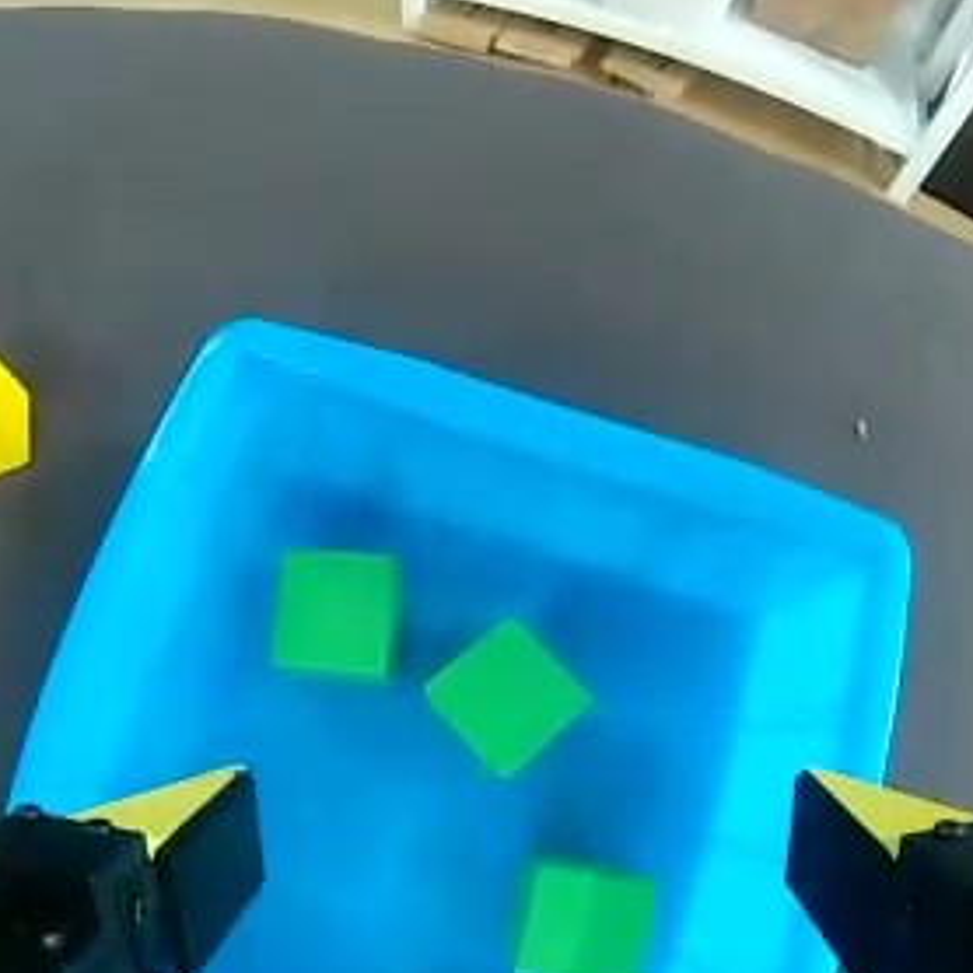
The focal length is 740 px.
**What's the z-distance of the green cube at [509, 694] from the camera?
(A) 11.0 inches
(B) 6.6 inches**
(B) 6.6 inches

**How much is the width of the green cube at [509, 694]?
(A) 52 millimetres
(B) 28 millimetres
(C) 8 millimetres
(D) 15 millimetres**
(B) 28 millimetres

